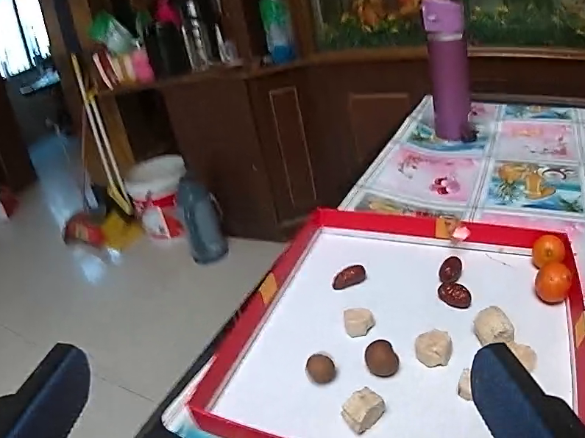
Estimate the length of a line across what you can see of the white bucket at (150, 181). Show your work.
True span ~ 38.1 cm
Edge pixels: (153, 238), (155, 157)
Apparent span = sqrt((155 - 153)**2 + (238 - 157)**2) = 81 px
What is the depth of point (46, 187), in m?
3.123
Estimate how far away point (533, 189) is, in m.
0.488
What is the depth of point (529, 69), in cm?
119.5
